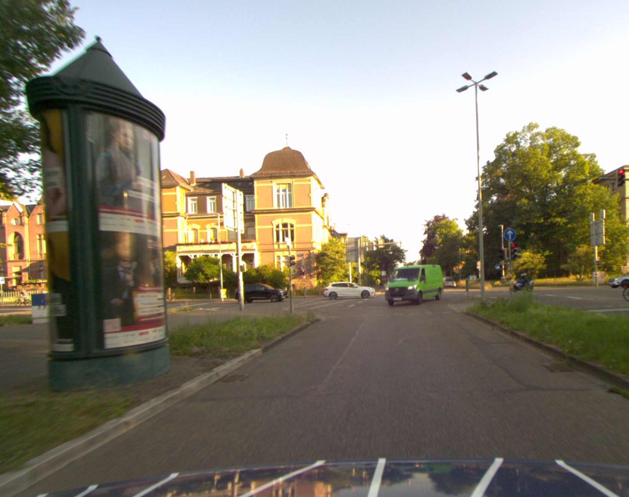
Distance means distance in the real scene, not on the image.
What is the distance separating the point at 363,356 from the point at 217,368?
116 inches

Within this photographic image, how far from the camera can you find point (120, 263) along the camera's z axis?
5.78m

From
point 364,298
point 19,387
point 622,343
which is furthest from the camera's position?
point 364,298

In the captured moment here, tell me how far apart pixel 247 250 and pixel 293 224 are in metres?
6.45

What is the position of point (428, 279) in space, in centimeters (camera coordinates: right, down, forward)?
(712, 185, 2026)

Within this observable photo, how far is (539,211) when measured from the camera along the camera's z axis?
46982 mm

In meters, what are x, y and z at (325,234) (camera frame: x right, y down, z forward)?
(2.48, -2.19, 58.94)

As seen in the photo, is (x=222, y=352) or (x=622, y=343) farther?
(x=222, y=352)

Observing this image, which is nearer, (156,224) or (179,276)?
(156,224)

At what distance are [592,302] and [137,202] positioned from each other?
19.5 m

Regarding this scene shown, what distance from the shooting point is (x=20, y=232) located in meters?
54.3

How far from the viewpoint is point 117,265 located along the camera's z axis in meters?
5.76

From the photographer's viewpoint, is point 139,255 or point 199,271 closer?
point 139,255

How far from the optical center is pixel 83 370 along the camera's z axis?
5399mm

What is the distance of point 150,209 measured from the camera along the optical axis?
21.0ft

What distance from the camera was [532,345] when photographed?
6.65 metres

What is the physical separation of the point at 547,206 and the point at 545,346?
5689 centimetres

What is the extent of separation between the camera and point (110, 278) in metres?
5.67

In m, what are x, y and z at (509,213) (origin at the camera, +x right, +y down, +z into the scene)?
(30.92, -5.74, 50.42)

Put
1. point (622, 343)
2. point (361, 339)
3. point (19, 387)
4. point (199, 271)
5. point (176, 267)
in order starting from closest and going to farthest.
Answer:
point (622, 343) → point (19, 387) → point (361, 339) → point (199, 271) → point (176, 267)

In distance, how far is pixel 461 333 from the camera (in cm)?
931

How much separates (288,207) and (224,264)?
34.3ft

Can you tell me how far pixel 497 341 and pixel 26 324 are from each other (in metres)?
19.6
